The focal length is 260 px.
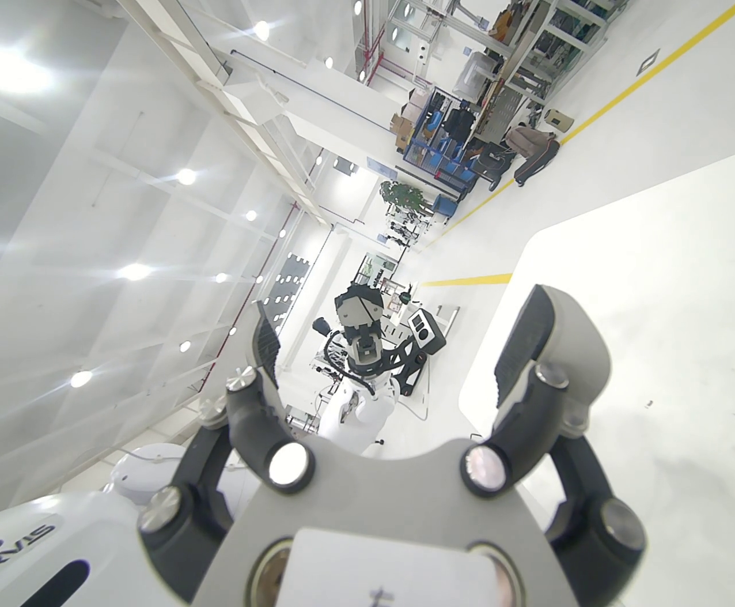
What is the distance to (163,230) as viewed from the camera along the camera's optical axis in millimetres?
5304

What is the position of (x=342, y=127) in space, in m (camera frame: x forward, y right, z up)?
(4.992, -0.490, 3.595)

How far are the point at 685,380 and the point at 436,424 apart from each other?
2.33 metres

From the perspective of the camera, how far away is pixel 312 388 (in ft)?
25.45

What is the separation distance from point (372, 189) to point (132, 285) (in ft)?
18.95

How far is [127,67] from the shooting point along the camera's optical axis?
153.08 inches

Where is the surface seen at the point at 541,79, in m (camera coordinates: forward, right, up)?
(3.048, 2.364, 3.030)

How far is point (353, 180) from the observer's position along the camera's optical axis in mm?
7304

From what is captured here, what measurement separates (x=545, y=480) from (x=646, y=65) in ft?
9.37

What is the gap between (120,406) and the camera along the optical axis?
243.60 inches

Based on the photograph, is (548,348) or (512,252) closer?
(548,348)

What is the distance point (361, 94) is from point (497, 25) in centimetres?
256.3

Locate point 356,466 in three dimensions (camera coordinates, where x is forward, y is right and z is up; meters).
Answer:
(0.064, -0.002, -0.038)

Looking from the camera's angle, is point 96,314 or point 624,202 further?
point 96,314

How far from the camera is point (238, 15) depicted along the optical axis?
4.10 meters

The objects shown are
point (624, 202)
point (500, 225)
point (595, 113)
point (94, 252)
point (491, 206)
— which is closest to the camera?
point (624, 202)

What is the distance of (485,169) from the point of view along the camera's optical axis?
3.72 m

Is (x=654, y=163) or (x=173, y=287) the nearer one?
(x=654, y=163)

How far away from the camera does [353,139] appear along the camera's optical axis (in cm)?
500.8

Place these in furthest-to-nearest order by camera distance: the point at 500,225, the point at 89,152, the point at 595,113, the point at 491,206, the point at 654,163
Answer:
the point at 89,152 → the point at 491,206 → the point at 500,225 → the point at 595,113 → the point at 654,163

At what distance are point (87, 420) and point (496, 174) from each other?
343.30 inches

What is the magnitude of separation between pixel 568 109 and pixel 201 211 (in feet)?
21.92

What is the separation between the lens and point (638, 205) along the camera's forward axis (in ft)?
1.40
